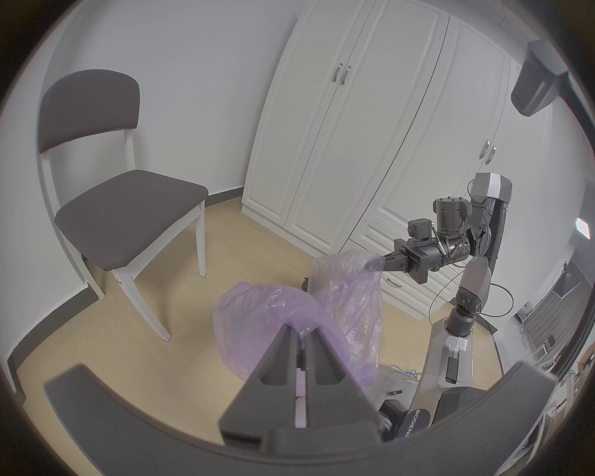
The picture puts the surface at 183,300 at a depth of 56.6 cm.
The camera's distance to the surface at 237,202 comes out to 133.2 cm.
Measured from the camera, the farther of the surface at 427,165 and the surface at 196,335 is the surface at 427,165.
Looking through the camera, the surface at 427,224 is about 23.2 cm away.
